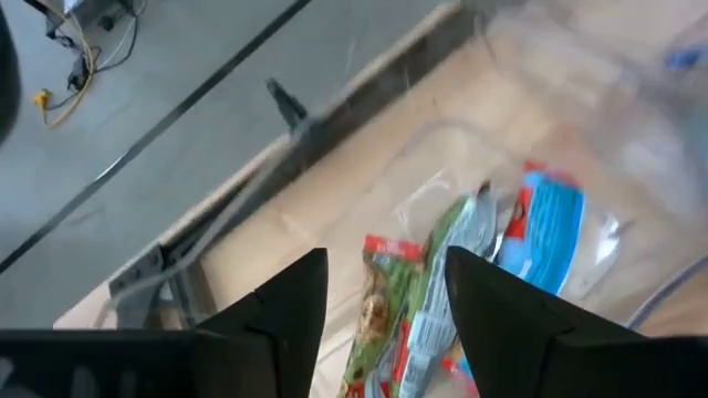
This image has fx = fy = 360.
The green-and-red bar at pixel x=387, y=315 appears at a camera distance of 8.3 in.
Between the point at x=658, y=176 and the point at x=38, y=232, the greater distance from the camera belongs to the point at x=38, y=232.
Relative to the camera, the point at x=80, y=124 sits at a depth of 78.3 in.
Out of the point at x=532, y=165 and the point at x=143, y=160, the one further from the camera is the point at x=143, y=160.
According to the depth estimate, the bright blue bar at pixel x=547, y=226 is 7.4 in from the camera.
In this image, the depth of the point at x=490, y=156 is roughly 9.5 in.
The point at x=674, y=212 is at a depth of 7.6 in.
